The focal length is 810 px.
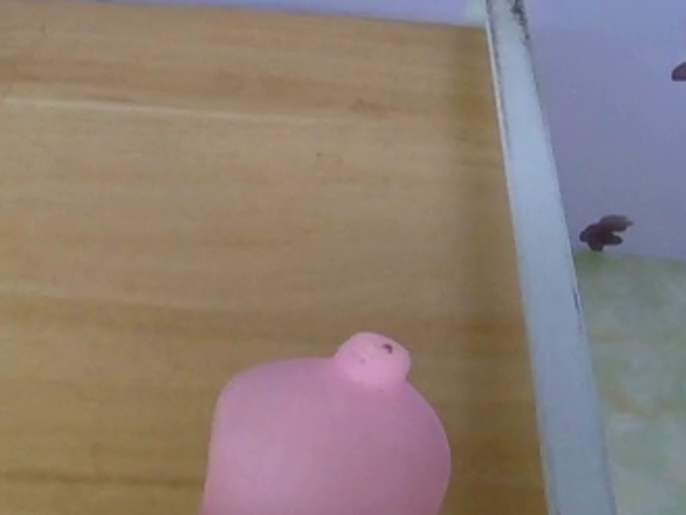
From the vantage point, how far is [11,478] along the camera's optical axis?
6.48 inches

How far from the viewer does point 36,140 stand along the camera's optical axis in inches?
8.86

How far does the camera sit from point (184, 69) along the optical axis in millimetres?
249

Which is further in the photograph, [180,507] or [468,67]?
[468,67]

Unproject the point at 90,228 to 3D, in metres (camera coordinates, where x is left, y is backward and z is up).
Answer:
(0.066, -0.207, 0.008)

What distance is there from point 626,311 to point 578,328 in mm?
486

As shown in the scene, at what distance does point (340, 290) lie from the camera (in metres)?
0.203

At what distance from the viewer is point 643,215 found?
63.2 centimetres

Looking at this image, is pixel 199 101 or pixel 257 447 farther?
pixel 199 101

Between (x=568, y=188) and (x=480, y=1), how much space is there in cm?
37.0

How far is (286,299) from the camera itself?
0.200 metres

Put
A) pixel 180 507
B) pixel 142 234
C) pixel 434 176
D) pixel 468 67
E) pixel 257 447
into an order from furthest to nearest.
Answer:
pixel 468 67, pixel 434 176, pixel 142 234, pixel 180 507, pixel 257 447

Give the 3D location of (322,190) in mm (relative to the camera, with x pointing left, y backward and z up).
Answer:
(6, -223, 18)

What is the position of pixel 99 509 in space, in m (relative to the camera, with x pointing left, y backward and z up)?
(0.050, -0.163, -0.052)

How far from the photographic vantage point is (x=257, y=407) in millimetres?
78

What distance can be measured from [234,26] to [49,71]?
0.062m

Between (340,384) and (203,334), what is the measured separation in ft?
0.382

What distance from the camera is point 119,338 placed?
7.41 inches

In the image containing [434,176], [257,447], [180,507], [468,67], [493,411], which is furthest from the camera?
[468,67]

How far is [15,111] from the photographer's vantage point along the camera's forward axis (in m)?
0.231

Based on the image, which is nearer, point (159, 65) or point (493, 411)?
point (493, 411)

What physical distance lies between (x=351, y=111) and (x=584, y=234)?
449mm

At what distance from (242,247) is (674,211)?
19.55 inches
